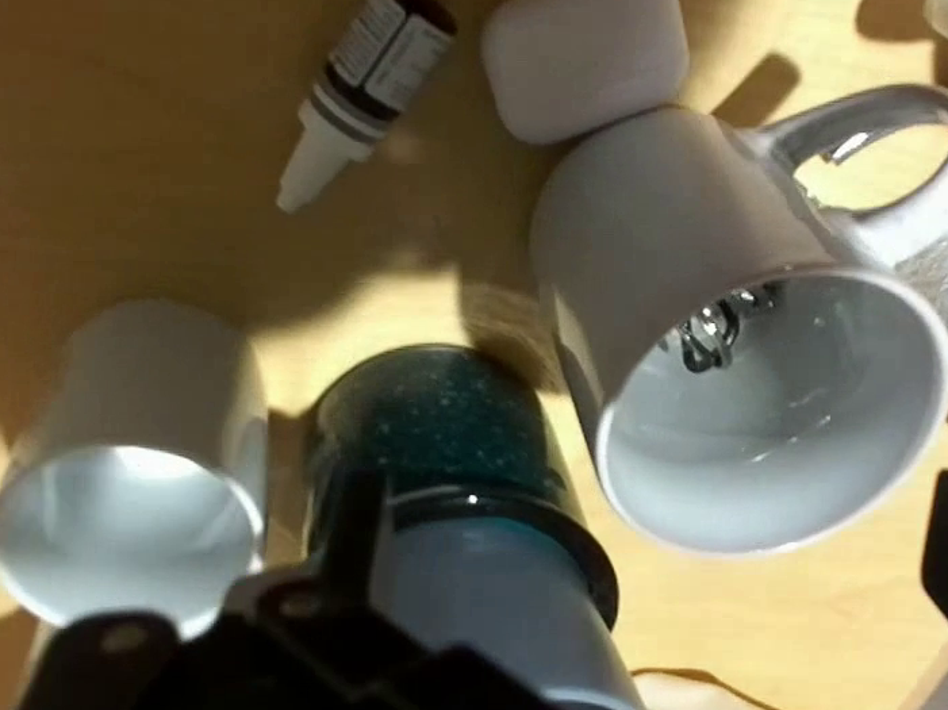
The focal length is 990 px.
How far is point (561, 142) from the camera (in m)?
0.321
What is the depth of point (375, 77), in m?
0.278
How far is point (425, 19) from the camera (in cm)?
27.3
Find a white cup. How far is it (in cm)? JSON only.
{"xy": [753, 449], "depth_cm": 28.8}
